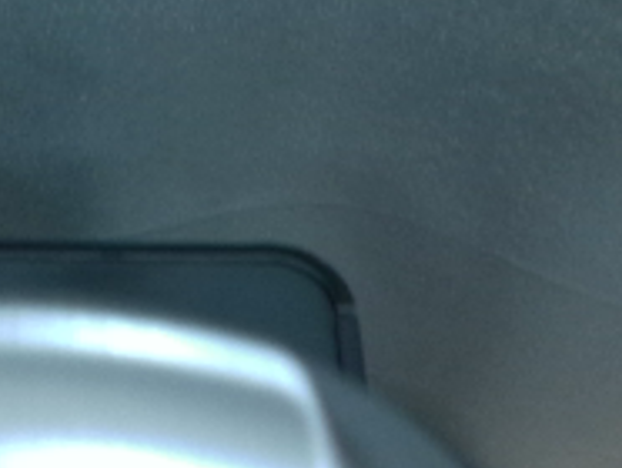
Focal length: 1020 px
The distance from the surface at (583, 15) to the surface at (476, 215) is 10 centimetres.
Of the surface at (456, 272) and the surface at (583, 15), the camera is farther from the surface at (456, 272).
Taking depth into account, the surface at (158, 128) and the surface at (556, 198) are 14 centimetres apart.
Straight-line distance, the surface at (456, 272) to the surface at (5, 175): 18 centimetres.
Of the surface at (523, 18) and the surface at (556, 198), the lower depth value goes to the surface at (523, 18).
